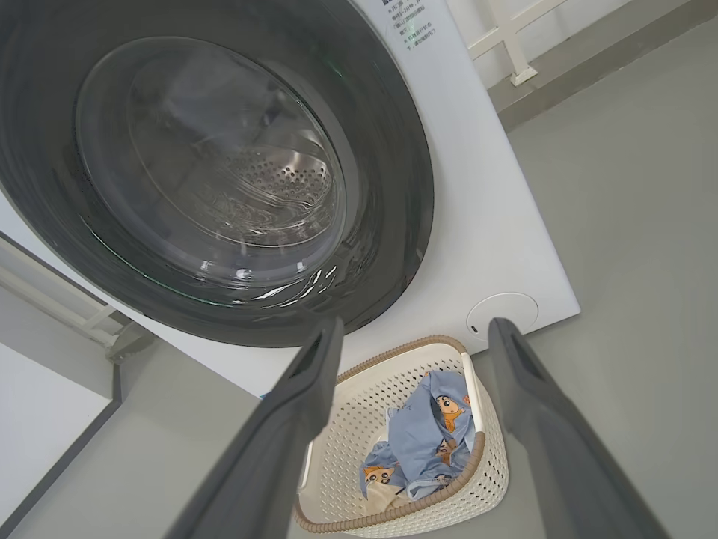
- Can you tell how far the point at (378, 355) is from the camera?
- About 0.567 meters.
- Guess how far the point at (127, 155) is from the lens.
- About 0.448 meters.
- What's the distance from my viewpoint to the point at (555, 277)?
- About 0.473 meters.
- How far away from the viewer does the point at (57, 433) sit?
- About 1.506 meters.
- How much greater is the camera distance to the point at (638, 252) than to the point at (707, 409)?
- About 0.175 meters.
- please estimate depth for the point at (134, 283)
- About 0.511 meters.
